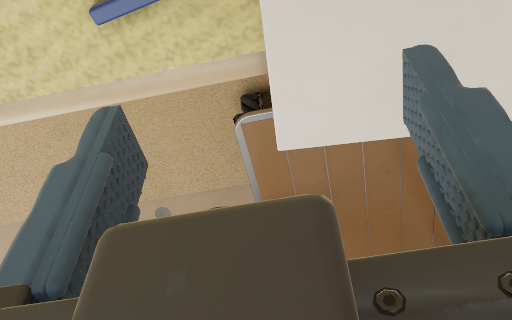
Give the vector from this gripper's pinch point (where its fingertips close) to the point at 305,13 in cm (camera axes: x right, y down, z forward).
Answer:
(2.6, -6.7, 10.0)

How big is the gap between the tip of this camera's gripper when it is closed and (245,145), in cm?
90.8

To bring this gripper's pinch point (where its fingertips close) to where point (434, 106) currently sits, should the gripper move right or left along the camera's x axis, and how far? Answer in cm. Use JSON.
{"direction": "right", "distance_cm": 4.3}

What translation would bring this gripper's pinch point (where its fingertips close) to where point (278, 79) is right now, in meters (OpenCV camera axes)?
(0.011, -0.034, 0.126)

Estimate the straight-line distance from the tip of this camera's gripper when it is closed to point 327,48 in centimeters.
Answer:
13.1

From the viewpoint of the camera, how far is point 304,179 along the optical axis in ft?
3.735

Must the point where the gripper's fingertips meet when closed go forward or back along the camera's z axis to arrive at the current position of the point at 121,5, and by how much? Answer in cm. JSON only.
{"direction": "forward", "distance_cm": 8.8}

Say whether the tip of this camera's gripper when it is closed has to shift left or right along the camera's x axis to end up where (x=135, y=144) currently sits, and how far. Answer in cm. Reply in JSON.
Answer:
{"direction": "left", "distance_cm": 4.6}

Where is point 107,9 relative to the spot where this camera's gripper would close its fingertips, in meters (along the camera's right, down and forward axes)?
(-0.084, -0.066, 0.089)

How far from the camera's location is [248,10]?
259 millimetres

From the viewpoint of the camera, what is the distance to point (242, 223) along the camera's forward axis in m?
0.055

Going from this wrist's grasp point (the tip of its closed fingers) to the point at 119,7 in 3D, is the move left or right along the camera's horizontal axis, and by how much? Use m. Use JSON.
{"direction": "left", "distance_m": 0.077}

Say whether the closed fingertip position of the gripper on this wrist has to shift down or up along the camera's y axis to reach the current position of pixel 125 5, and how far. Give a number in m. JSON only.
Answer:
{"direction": "up", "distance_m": 0.067}

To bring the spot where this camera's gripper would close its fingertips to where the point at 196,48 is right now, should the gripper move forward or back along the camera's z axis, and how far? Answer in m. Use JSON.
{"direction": "forward", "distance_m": 0.115}

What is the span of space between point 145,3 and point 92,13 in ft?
0.100

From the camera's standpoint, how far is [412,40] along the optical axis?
269 millimetres

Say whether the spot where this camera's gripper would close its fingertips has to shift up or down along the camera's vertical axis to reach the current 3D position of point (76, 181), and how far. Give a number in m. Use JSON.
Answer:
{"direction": "down", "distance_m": 0.023}

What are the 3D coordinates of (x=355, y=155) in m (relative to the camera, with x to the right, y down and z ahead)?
(0.241, -0.011, 1.091)
